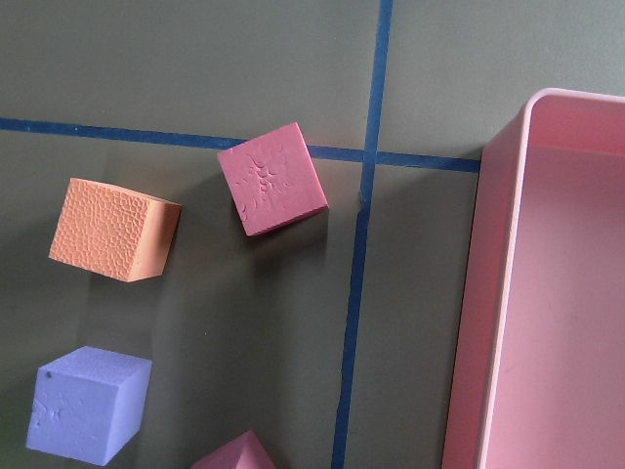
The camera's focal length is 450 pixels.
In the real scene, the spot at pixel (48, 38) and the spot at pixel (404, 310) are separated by 14.7 inches, point to point.
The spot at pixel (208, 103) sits 14.6 inches from the camera.
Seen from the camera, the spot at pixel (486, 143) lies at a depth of 14.1 inches.
